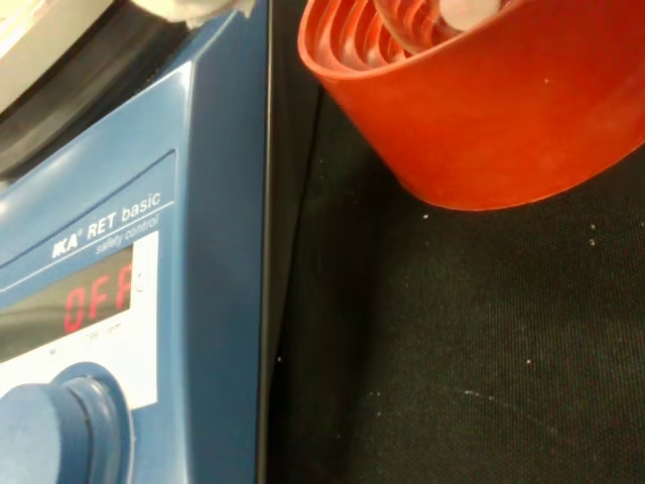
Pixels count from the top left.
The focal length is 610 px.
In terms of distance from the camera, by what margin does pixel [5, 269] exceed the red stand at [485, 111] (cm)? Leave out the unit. 5.0
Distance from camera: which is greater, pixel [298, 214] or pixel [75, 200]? pixel [298, 214]
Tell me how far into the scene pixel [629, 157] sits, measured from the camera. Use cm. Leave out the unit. 14.0
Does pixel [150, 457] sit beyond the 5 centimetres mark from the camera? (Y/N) Y.
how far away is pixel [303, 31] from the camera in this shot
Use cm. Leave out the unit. 16.7
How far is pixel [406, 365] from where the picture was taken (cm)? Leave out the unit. 14.2
